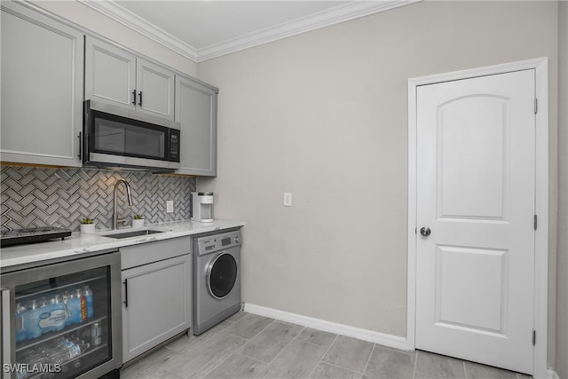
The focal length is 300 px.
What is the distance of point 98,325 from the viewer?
6.18 ft

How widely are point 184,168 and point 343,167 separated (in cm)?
148

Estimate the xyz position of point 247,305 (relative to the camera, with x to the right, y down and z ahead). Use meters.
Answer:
(-0.37, 1.18, 3.07)

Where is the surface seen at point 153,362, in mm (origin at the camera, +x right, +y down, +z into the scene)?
(-926, 1232, 2156)

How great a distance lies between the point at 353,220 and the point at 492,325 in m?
1.19

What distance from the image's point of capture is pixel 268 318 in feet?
9.61

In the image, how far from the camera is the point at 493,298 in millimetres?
2119

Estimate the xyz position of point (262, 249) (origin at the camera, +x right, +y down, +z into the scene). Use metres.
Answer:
(-0.22, 0.60, 3.02)

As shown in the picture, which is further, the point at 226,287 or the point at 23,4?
the point at 226,287

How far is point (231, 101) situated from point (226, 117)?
0.57 feet

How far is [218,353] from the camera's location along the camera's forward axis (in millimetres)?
2285

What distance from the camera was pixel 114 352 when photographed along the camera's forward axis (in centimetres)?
192

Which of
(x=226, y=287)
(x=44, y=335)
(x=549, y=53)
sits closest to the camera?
(x=44, y=335)

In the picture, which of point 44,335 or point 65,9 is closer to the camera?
point 44,335

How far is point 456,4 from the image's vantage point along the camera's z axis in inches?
86.7

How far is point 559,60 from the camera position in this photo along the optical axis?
1934 millimetres

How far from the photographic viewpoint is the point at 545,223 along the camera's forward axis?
196cm

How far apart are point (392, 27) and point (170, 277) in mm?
2638

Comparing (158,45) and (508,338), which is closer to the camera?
(508,338)

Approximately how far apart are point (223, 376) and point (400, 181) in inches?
74.5

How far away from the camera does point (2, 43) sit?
5.54 ft

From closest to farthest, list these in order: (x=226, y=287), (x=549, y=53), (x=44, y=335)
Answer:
(x=44, y=335), (x=549, y=53), (x=226, y=287)

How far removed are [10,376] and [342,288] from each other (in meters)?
2.16
